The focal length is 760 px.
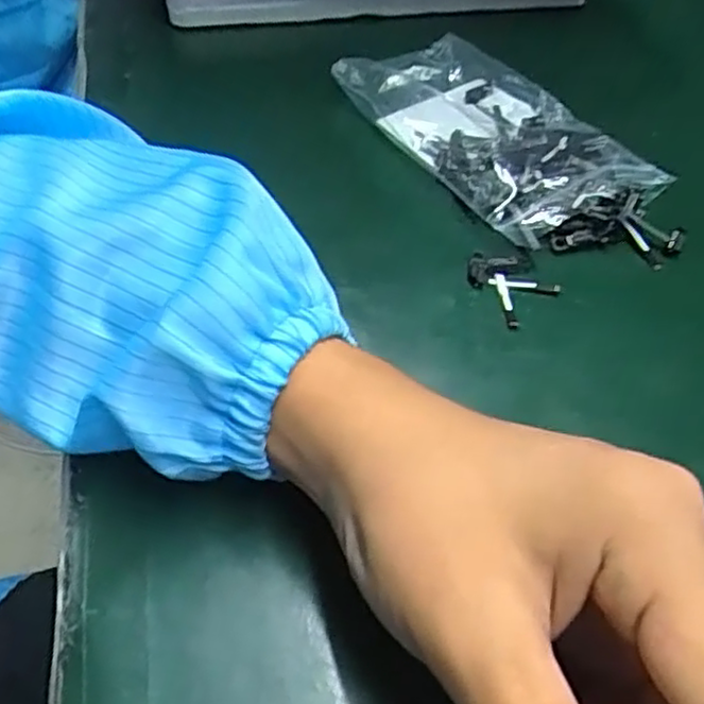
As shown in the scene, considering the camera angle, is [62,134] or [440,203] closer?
[62,134]

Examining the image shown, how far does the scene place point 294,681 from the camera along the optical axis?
0.207m

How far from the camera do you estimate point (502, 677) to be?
0.145 metres

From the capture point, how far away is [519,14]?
1.501 ft

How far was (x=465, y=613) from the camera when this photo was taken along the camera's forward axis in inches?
6.03

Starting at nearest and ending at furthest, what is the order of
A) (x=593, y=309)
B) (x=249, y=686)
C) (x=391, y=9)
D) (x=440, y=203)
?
(x=249, y=686), (x=593, y=309), (x=440, y=203), (x=391, y=9)

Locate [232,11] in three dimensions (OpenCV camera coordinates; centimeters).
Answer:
(-6.7, -18.9, 42.0)

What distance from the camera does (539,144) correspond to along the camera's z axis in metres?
0.346

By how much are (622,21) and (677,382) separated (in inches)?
11.71

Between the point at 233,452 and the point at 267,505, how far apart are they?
0.032 metres

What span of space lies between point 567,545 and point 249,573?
108 millimetres

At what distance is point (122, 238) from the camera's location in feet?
0.744

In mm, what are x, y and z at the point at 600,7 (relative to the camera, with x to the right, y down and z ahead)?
(150, -208, 459)

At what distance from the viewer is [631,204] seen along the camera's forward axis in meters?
0.329

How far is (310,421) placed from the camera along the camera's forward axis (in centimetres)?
19.3

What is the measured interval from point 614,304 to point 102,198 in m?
0.188

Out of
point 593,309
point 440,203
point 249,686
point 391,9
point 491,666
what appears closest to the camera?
point 491,666

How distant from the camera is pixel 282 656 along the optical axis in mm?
211

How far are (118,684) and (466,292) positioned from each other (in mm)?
185

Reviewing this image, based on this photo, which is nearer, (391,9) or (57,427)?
(57,427)

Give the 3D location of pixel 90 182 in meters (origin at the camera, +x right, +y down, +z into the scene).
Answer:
(-0.084, -0.054, 0.243)

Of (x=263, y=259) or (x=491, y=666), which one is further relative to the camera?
(x=263, y=259)

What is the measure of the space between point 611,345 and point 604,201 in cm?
7.3
